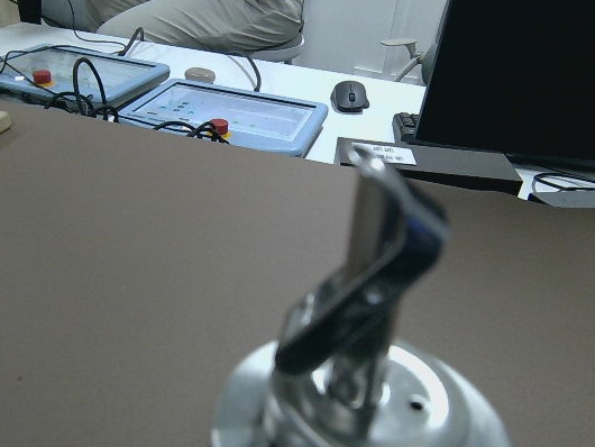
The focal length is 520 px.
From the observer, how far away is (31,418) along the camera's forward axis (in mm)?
258

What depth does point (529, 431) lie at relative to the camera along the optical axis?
0.951ft

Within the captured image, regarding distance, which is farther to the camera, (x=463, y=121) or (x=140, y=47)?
(x=140, y=47)

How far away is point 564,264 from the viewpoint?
0.44 m

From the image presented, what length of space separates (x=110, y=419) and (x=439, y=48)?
1.387 ft

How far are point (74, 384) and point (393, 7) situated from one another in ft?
7.31

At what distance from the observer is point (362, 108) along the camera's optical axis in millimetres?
977

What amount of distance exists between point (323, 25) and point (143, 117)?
1692mm

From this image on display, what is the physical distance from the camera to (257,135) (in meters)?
0.77

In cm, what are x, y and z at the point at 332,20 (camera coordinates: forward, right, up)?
(226.3, 15.1, 87.0)

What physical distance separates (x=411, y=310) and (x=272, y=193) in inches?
7.03

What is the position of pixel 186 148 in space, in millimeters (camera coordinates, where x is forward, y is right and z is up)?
(542, -116, 78)

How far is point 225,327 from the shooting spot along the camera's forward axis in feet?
1.08

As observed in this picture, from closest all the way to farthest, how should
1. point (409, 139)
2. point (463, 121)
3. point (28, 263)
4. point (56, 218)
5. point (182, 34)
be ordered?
point (28, 263), point (56, 218), point (463, 121), point (409, 139), point (182, 34)

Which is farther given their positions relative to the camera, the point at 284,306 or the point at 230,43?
the point at 230,43

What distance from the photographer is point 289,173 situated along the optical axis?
1.706ft

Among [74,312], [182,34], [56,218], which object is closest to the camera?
[74,312]

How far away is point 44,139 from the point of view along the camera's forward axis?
52.3cm

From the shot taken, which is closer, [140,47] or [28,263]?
[28,263]

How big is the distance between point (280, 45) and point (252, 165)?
1.04 meters

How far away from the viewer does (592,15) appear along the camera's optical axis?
479 millimetres

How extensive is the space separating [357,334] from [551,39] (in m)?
0.46

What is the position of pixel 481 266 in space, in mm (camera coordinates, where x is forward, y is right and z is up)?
(420, 147, -35)
